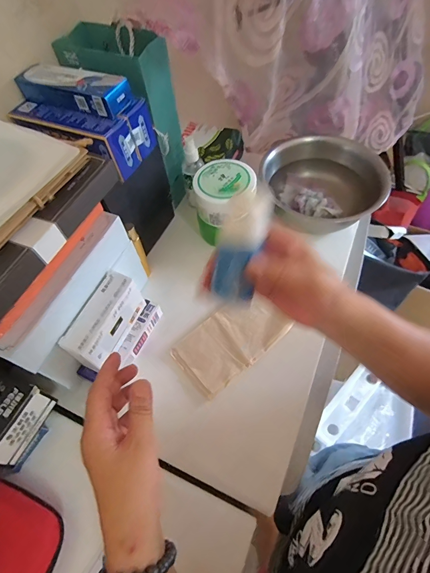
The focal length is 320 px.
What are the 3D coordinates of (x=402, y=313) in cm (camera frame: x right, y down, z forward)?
(99.1, 14.5, 168.0)

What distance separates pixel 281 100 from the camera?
1.663 feet

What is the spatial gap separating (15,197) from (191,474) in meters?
0.365

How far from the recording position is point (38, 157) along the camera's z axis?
0.313 meters

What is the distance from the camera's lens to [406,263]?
0.991 metres

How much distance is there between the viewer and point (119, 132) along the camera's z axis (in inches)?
14.25

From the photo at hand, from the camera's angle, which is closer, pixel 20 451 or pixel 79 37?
pixel 20 451

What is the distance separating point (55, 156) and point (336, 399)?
3.482 feet

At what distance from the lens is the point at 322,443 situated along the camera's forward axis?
0.995 m

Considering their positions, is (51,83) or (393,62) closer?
(51,83)

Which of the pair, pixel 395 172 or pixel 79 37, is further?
pixel 395 172

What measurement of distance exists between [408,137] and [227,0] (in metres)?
1.364

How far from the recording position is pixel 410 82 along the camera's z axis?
2.381ft

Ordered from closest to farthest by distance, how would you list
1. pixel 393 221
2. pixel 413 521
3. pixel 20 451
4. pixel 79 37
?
pixel 413 521, pixel 20 451, pixel 79 37, pixel 393 221

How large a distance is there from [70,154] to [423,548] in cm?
42.9

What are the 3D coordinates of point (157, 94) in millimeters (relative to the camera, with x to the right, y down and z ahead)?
(-79, -261, 432)

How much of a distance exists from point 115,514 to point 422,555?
0.210 m

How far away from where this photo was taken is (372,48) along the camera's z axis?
0.593 metres

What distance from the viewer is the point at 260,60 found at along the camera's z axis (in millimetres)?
388

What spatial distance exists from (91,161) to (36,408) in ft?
0.934

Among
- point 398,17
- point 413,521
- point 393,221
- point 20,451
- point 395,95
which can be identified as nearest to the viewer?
point 413,521

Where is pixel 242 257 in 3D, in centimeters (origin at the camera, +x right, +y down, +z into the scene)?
(2.2, -2.4, 25.9)

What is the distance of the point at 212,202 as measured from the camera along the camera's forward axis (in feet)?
1.499
